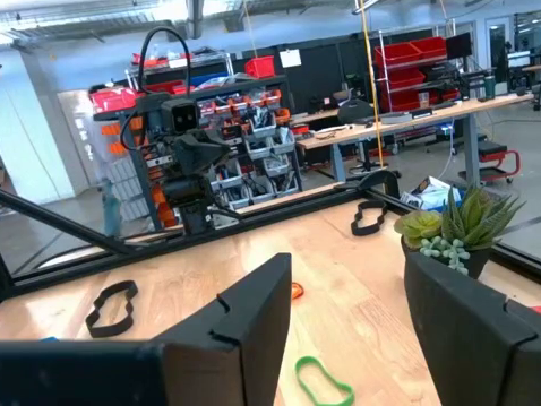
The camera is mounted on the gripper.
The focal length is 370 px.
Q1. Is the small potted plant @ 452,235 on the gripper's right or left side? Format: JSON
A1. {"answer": "right"}

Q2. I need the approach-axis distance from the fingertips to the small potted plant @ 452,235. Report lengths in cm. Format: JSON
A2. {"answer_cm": 25.3}

